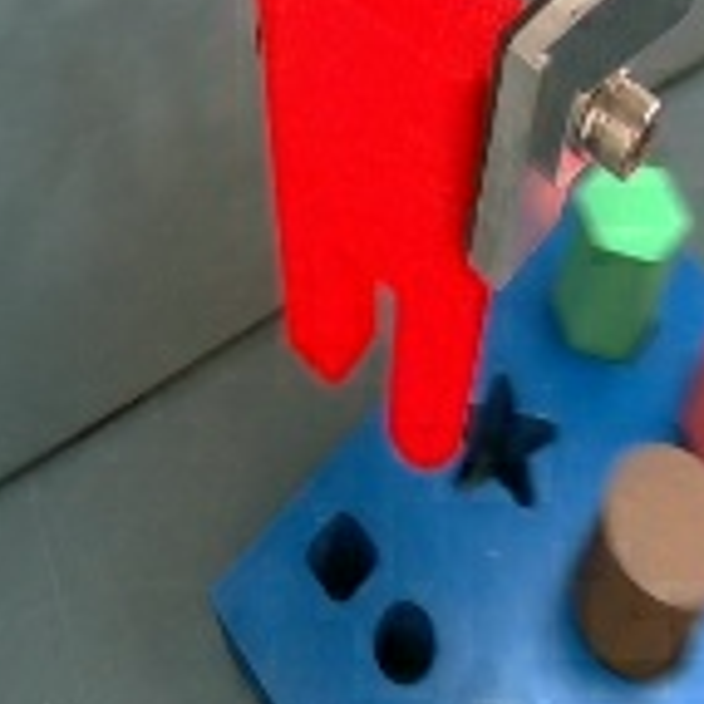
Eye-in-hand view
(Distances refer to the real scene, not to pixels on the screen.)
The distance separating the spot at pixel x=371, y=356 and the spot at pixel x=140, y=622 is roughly 14.1 cm.
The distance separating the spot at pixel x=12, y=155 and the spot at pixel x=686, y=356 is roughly 30.2 cm.
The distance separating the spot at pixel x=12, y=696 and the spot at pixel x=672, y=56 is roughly 43.4 cm.
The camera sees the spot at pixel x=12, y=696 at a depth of 32.1 cm.
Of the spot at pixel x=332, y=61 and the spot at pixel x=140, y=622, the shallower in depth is the spot at pixel x=332, y=61.
